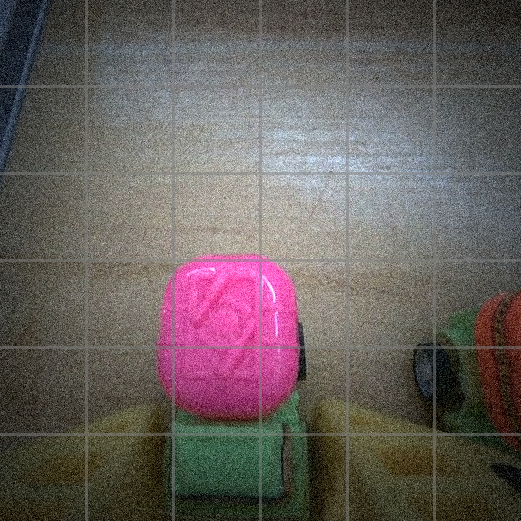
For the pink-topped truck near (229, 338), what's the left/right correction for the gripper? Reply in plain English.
Lining my fingers up with the pink-topped truck near (229, 338) takes a sideways move of 0.2 centimeters to the left.
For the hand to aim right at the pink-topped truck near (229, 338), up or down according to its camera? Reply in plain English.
As shown by the wrist cam, the gripper reaches the pink-topped truck near (229, 338) in aim by moving up.
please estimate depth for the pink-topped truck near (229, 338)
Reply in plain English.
Relative to the camera, the pink-topped truck near (229, 338) sits at a depth of 7.2 centimeters.
